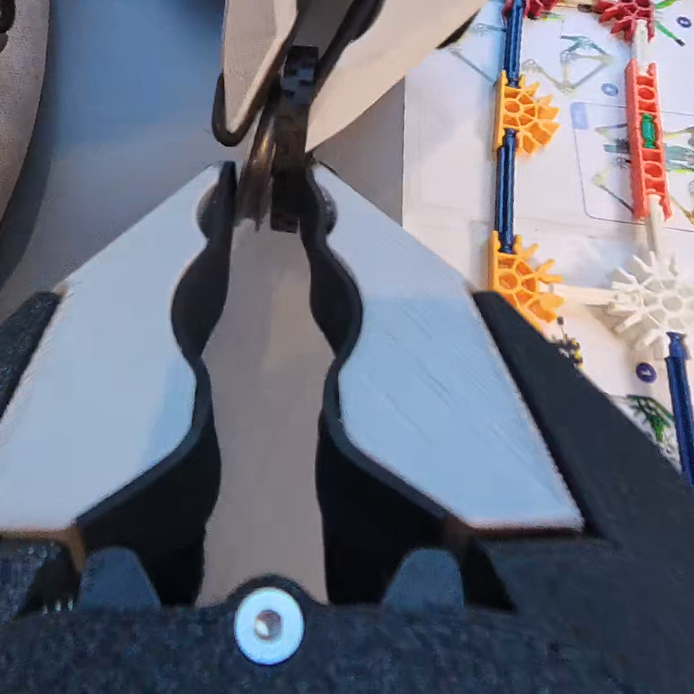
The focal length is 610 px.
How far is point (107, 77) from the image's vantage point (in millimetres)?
214

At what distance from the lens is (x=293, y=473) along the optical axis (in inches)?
7.47

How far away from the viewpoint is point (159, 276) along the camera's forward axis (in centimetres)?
9.5

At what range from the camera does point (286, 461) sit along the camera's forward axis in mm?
190

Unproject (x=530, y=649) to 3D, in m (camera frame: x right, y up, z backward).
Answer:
(0.014, -0.024, -0.058)

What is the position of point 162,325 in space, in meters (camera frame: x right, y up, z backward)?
(-0.027, 0.003, -0.087)

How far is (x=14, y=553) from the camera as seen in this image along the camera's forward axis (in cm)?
6.2

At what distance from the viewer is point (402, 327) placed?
0.298 feet

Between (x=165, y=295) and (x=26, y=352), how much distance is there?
0.021 m

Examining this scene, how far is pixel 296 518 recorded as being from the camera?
187 millimetres

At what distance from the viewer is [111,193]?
0.661 ft

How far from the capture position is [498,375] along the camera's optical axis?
8.5 cm

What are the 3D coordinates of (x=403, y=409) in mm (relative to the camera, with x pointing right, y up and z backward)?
(7, -7, -80)
